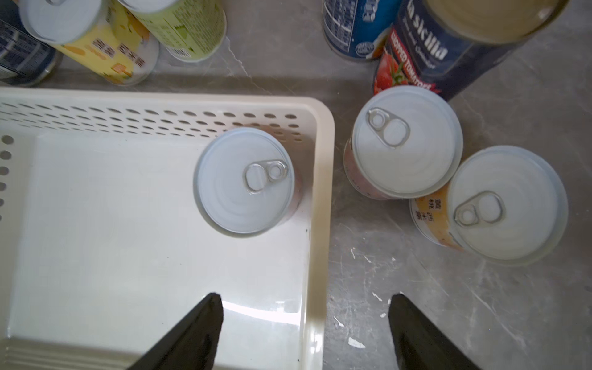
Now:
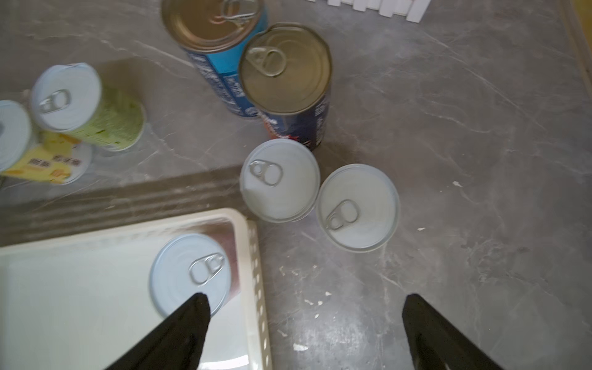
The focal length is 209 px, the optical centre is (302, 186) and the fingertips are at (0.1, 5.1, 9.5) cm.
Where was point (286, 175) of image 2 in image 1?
[413, 138]
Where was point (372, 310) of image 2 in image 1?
[451, 329]
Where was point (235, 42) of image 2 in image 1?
out of view
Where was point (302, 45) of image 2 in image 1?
out of view
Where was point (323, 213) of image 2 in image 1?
[453, 200]
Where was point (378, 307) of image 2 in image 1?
[459, 328]
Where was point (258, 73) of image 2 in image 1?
out of view
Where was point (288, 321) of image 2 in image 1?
[348, 310]
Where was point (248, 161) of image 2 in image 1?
[367, 106]
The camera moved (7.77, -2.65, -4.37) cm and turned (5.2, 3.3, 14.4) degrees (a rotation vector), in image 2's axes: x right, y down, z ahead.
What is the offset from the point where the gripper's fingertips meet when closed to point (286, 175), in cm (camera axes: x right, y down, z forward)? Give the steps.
Same point in image 1: (413, 138)
Lens distortion: small
With the camera's turn undone = (413, 138) rotated by (-5.2, -3.3, -14.4) degrees = (384, 135)
Shift in x = 384 - 286 = 98 px
Pixels from centre = 384 - 302 = 82 px
Depth = (focal length * move right - pixels from centre * move ahead) / shift = (209 * 7.77 - 82 * (-4.37)) / 98 = (1623.93 - (-358.34)) / 98 = 1982.27 / 98 = 20.2 cm
Right of the camera = (x - centre x) * depth / focal length = (286 - 302) * 20.2 / 209 = -1.5 cm
Down from the camera = (y - centre y) * depth / focal length = (175 - 186) * 20.2 / 209 = -1.1 cm
Offset = (right, down, depth) - fingertips = (-1.5, -1.1, 20.2) - (0.1, 5.1, 9.5) = (-1.6, -6.2, 10.7) cm
Between the fingers? no
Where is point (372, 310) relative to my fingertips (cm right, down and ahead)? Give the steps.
Same point in image 1: (451, 329)
Lens distortion: small
With the camera's turn undone = (451, 329) rotated by (-5.2, -3.3, -14.4) degrees = (475, 309)
Shift in x = 475 - 372 = 103 px
Pixels from centre = 475 - 302 = 173 px
Depth = (focal length * move right - pixels from centre * move ahead) / shift = (209 * 7.77 - 173 * (-4.37)) / 103 = (1623.93 - (-756.01)) / 103 = 2379.94 / 103 = 23.1 cm
Right of the camera ~ 7.7 cm
Down from the camera ~ 12.8 cm
Offset = (right, down, depth) - fingertips = (7.7, 12.8, 23.1) - (0.1, 5.1, 9.5) = (7.6, 7.7, 13.6) cm
Between the fingers? no
